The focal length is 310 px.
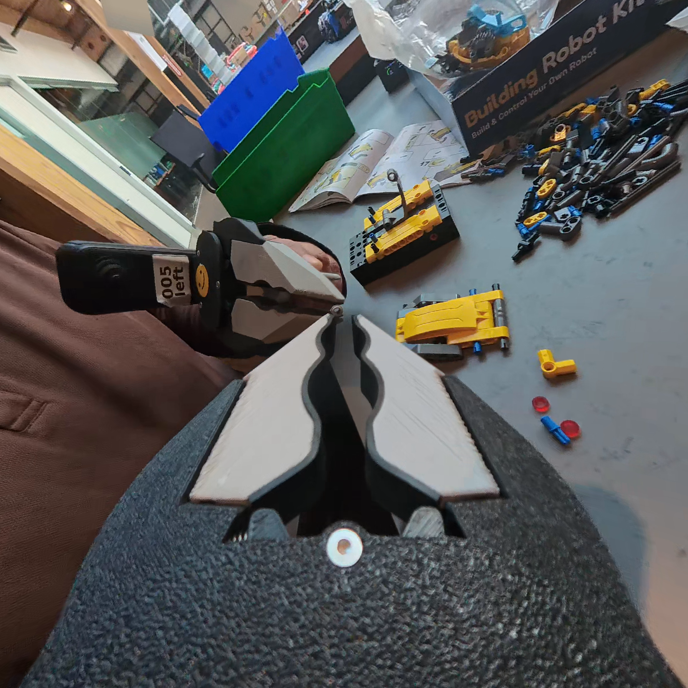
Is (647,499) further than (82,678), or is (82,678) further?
(647,499)

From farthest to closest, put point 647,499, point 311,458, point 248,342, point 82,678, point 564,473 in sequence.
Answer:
1. point 248,342
2. point 564,473
3. point 647,499
4. point 311,458
5. point 82,678

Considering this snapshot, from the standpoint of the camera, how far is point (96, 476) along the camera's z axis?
21.2cm

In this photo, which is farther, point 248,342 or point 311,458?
point 248,342

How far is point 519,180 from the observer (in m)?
0.27

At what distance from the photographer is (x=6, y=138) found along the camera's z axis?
732 mm

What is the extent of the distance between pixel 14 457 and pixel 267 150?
1.790ft

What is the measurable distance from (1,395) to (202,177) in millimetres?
3219

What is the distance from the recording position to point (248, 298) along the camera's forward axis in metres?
0.20

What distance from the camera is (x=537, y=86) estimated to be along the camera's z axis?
0.929ft

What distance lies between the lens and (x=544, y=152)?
260mm

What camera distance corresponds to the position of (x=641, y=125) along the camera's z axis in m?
0.22

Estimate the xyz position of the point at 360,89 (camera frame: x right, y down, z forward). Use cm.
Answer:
(3.6, -57.5, 71.6)

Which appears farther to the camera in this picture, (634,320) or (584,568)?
(634,320)

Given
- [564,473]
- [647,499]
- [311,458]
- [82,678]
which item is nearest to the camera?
[82,678]

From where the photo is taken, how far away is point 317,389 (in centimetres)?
9.9

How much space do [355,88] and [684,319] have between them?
0.81m

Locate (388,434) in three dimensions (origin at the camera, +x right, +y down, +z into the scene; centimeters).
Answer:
(1.1, 2.3, 7.7)

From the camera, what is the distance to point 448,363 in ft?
0.72

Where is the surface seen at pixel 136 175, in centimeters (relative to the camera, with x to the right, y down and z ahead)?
(-324.9, -261.7, 493.7)

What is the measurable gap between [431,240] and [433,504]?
0.26 metres

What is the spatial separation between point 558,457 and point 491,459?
116mm

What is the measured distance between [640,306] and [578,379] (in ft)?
0.17
